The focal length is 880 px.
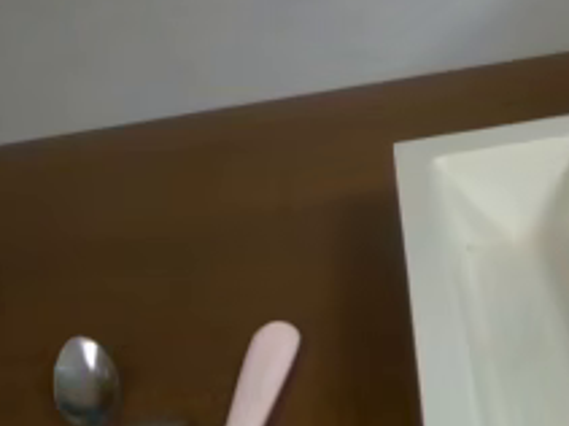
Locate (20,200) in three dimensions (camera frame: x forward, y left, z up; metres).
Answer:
(0.581, 0.166, 0.008)

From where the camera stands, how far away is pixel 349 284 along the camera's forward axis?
0.423 metres

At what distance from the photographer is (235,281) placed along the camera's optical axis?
0.447 metres

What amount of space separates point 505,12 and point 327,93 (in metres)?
0.136

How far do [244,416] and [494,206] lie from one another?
0.156 meters

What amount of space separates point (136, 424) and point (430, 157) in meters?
0.176

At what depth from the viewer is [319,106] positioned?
23.75 inches

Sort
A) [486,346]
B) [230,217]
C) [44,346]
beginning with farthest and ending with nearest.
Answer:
1. [230,217]
2. [44,346]
3. [486,346]

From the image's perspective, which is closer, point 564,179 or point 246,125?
point 564,179

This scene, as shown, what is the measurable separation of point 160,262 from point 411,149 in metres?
0.150

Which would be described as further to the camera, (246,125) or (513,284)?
(246,125)

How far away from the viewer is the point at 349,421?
1.141ft

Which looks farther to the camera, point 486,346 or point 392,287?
point 392,287

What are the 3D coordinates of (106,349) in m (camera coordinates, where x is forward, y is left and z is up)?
(0.424, 0.081, -0.063)

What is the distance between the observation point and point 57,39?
621mm

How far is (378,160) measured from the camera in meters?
0.521

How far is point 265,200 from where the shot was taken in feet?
1.673

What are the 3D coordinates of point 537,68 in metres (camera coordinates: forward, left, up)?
(0.579, -0.173, 0.098)

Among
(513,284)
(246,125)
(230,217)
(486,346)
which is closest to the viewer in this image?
(486,346)

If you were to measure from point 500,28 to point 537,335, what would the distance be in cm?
28.9

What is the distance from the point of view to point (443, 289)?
1.053ft

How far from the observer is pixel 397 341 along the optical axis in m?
0.380

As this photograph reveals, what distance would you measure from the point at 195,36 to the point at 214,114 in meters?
0.056
